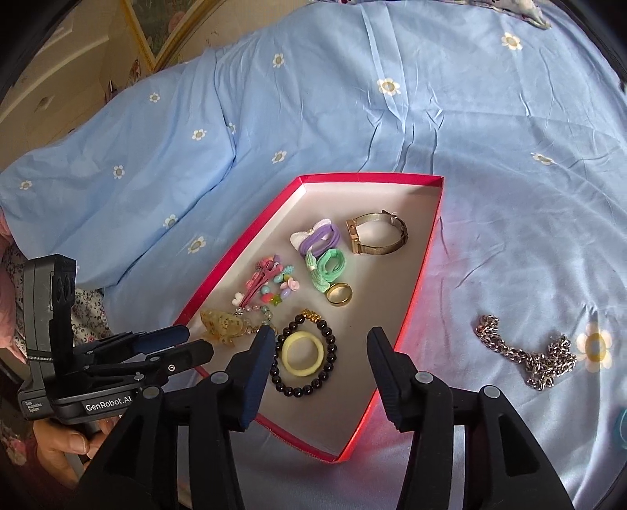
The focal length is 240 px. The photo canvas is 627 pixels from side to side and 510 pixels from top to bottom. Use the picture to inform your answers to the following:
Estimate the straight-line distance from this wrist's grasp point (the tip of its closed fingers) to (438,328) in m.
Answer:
0.090

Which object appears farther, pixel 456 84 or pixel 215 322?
pixel 456 84

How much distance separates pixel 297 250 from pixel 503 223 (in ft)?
0.757

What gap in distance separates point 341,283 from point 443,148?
305mm

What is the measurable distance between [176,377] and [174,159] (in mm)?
684

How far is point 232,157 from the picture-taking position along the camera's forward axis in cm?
70.1

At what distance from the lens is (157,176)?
57.6 centimetres

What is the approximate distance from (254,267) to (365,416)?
0.699ft

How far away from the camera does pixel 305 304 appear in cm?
21.8

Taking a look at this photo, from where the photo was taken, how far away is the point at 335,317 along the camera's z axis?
0.649 feet

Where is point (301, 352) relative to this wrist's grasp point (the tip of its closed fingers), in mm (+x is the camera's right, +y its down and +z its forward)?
(-14, 30, 54)

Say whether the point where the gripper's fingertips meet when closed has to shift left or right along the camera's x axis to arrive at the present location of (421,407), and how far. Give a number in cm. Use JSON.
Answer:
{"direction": "right", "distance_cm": 3.2}

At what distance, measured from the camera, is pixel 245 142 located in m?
0.673

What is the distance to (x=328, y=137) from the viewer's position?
0.493m

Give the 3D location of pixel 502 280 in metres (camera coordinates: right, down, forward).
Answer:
(0.153, 0.009, 0.159)

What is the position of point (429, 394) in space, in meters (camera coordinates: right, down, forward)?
(0.036, 0.041, 0.065)

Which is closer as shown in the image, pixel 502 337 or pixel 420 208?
pixel 502 337

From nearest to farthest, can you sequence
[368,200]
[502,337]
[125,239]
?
[502,337] → [368,200] → [125,239]

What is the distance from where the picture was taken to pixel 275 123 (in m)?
0.580

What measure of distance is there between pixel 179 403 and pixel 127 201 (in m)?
0.724

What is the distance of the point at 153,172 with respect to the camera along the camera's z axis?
0.573 meters

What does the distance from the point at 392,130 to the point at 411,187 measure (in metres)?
0.236

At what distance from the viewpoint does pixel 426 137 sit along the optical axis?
373 millimetres

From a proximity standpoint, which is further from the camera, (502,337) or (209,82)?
(209,82)

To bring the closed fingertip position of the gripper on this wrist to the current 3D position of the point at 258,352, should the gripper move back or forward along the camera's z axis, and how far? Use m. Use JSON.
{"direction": "back", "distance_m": 0.038}

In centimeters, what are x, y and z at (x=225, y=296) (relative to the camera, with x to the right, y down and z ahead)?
(-10.6, 3.1, 26.1)

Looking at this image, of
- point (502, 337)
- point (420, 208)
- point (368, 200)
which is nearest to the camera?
point (502, 337)
